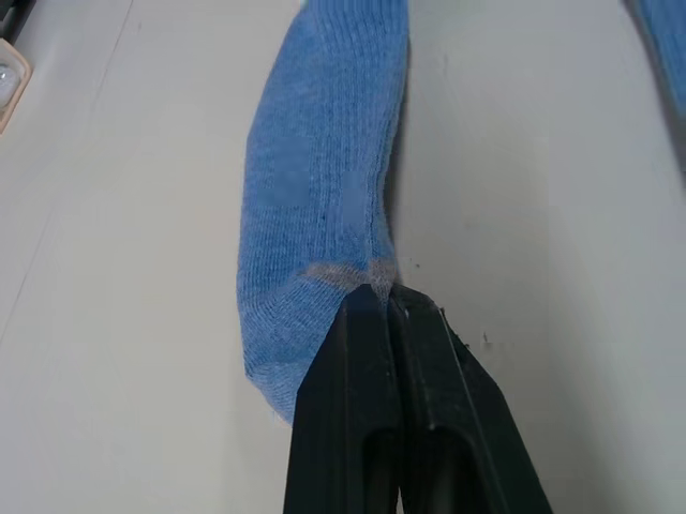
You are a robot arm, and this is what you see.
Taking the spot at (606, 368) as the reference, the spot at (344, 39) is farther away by 6.6 centimeters.
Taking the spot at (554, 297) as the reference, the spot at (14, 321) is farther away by 10.3 centimeters.
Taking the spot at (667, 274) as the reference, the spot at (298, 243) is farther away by 3.7 centimeters.
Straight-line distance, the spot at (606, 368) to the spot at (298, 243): 8.4 centimeters.
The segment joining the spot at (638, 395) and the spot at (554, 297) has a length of 2.5 centimeters.
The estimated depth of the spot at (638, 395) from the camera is 8.3 centimeters.
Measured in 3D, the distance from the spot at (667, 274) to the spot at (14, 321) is 25.5 centimeters.
